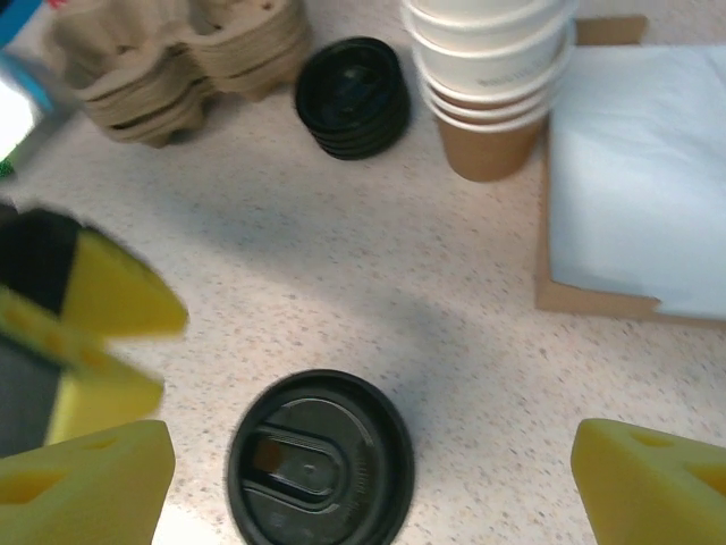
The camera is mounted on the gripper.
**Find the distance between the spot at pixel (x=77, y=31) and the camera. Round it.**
0.38 m

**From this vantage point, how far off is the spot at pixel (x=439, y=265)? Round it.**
0.34 m

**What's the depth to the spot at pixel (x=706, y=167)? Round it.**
0.29 m

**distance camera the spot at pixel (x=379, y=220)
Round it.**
0.36 m

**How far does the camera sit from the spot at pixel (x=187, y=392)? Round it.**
0.34 m

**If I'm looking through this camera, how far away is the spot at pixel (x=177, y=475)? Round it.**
0.32 m

